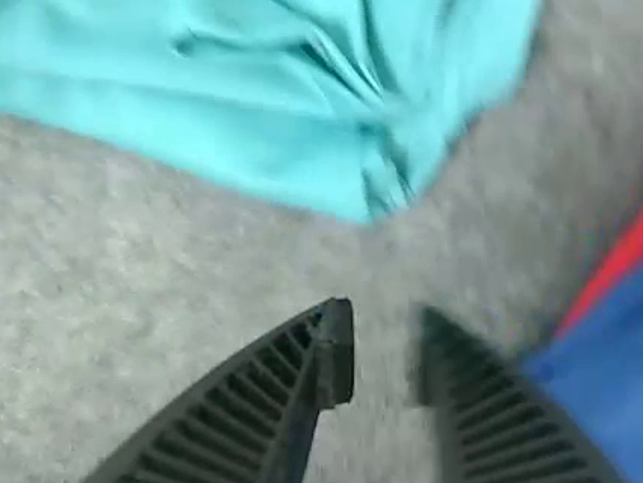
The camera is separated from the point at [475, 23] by 21 cm.
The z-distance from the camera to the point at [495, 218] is 26 cm.
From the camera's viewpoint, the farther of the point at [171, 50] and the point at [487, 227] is the point at [487, 227].
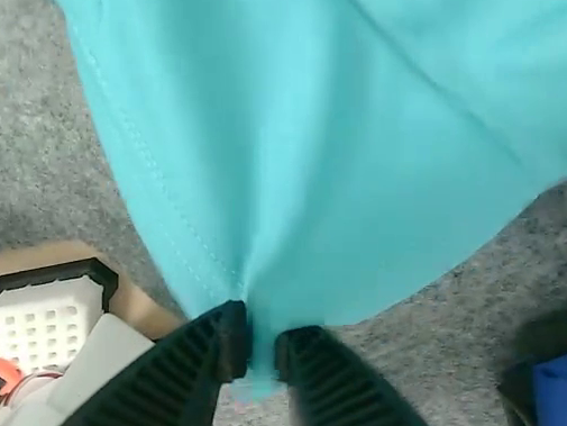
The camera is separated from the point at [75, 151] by 19 cm.
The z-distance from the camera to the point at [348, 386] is 10 cm.
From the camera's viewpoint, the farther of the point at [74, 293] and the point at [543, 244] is the point at [74, 293].
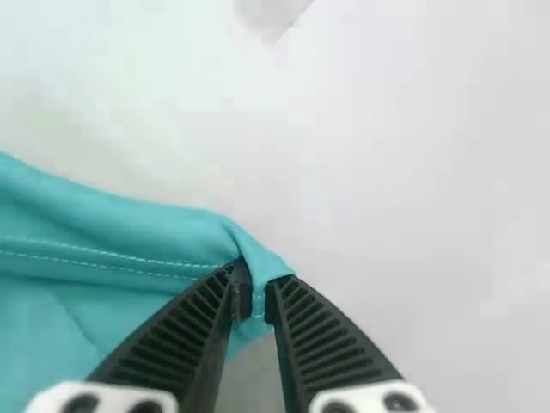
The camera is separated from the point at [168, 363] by 9 cm.
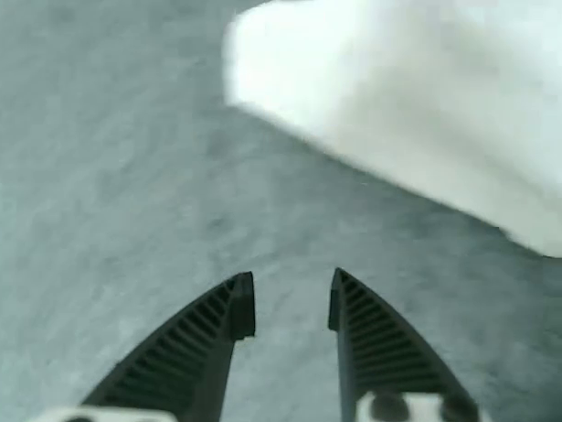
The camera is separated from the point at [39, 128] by 24 cm.
